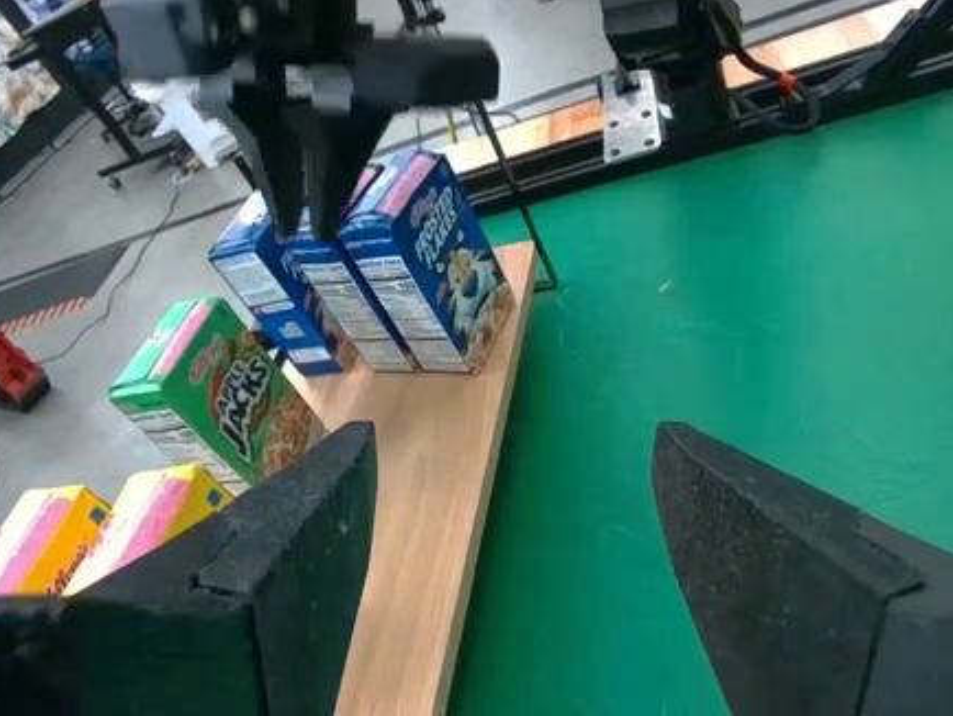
Operator: To tow the blue cereal box at (253, 262) toward the nearer side edge of the picture, do you pull it right?
1. yes 2. no
Robot: 2.
Operator: Imagine wiping the image blank with a sideways stroke beginning at the left border. Does the green box at (205, 394) vanish ahead of the centre point?
1. yes 2. no
Robot: 1.
Operator: Suppose someone pokes the yellow box at (170, 497) so it slides right in the picture; does it go toward the centre or away from the centre of the frame?
1. toward the centre 2. away from the centre
Robot: 1.
